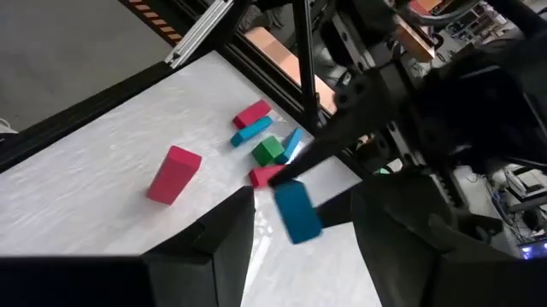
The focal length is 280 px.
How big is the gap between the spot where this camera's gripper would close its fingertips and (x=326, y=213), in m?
0.051

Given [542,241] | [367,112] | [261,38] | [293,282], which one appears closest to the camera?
[367,112]

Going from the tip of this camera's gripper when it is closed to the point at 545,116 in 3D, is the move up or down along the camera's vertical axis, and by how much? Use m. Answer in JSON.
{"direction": "up", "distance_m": 0.032}

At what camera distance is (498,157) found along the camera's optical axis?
13.1cm

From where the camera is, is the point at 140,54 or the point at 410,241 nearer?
the point at 410,241

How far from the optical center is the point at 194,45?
43.0 centimetres

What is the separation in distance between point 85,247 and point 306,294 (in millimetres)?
254

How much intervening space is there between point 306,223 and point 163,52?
162.8 cm

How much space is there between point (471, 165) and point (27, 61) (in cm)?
145.7

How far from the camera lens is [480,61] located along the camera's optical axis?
13.9 cm

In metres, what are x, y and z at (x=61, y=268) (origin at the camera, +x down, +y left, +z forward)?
(0.015, 0.027, 0.035)

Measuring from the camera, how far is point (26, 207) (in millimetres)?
243

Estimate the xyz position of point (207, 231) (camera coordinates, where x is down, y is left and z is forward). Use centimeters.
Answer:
(2.0, 1.7, 7.0)

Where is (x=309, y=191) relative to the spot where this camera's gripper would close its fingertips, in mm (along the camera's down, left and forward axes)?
(41, -48, 336)

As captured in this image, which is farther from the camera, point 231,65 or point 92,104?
point 231,65

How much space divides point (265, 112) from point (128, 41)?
1.299 m

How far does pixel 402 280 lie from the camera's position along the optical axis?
0.066 metres

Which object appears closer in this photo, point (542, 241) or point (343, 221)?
point (343, 221)

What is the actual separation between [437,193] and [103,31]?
1639 mm

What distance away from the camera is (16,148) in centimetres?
25.4

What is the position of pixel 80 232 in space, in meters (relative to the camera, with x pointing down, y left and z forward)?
(0.073, 0.179, 0.255)

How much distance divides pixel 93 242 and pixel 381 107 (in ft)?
0.896

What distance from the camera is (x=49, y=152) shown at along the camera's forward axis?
0.272 meters

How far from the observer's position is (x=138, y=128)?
337 mm

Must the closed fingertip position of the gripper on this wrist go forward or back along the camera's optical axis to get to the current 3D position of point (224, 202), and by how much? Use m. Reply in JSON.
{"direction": "back", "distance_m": 0.019}

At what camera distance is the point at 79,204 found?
0.265 metres

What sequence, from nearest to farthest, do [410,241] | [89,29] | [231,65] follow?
[410,241], [231,65], [89,29]
